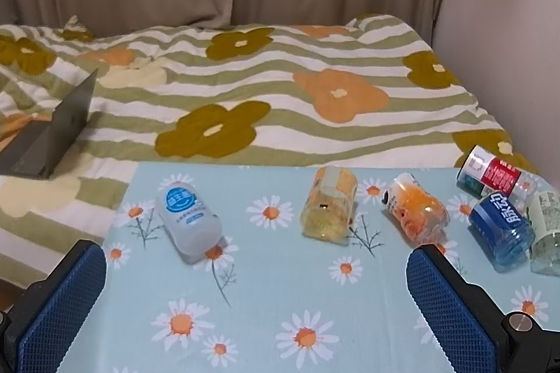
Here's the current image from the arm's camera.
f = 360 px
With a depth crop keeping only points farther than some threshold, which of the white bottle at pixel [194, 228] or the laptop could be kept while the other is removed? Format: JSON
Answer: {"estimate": "the laptop"}
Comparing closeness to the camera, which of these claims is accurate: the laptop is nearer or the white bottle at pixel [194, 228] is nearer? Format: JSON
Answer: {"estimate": "the white bottle is nearer"}
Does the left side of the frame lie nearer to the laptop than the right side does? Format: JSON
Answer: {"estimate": "yes"}
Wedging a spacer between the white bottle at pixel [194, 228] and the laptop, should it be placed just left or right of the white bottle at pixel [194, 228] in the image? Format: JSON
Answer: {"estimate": "left"}
